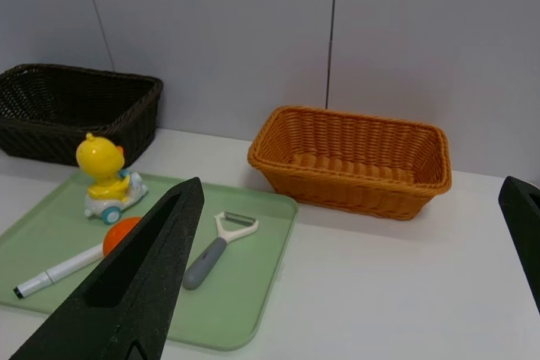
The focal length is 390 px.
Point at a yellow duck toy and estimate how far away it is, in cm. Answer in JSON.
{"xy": [100, 160], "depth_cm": 50.4}
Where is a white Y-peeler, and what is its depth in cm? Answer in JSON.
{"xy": [201, 267], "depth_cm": 47.3}
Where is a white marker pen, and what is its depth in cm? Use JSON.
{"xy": [87, 256], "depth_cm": 48.8}
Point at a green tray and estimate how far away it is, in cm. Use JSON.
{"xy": [219, 310], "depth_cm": 45.0}
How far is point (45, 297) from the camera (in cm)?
45.2
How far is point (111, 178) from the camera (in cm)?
53.6
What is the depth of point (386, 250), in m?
0.539
